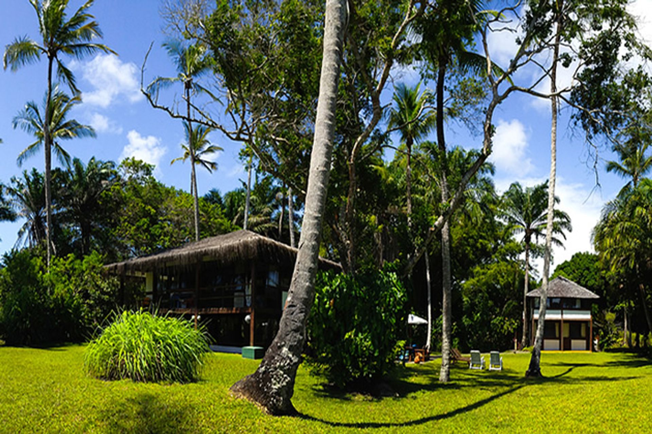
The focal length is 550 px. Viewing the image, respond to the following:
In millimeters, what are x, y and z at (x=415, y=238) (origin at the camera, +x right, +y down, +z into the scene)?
(2483, 587, 15242)

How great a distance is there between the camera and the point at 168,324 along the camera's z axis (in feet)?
34.3

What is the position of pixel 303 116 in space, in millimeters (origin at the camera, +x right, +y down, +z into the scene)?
(-641, -2814, 15414)

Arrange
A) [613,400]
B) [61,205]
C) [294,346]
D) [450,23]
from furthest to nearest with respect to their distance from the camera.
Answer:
[61,205] > [450,23] > [613,400] > [294,346]

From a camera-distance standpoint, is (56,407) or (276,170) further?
(276,170)

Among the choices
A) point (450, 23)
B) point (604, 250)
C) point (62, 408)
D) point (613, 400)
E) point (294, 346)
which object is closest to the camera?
point (62, 408)

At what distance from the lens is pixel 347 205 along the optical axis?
1392 centimetres

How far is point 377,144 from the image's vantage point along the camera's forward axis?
16047mm

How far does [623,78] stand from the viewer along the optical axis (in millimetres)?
15453

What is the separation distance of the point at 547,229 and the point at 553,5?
7743 millimetres

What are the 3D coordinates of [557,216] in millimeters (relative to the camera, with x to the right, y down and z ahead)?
(16049, -59, 38188)

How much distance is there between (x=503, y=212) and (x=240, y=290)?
23217 mm

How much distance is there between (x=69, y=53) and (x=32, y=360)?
18.7 metres

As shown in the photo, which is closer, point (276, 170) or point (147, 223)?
point (276, 170)

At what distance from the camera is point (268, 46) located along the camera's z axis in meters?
14.4

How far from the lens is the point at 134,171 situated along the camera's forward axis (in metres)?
36.8

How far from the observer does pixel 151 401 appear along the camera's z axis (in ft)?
26.2

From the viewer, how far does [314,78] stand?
47.7 feet

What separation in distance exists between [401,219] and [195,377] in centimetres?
836

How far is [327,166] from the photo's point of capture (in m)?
9.40

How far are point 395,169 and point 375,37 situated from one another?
21.1 m

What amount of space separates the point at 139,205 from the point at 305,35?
23489 mm

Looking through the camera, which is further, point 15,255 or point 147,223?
point 147,223
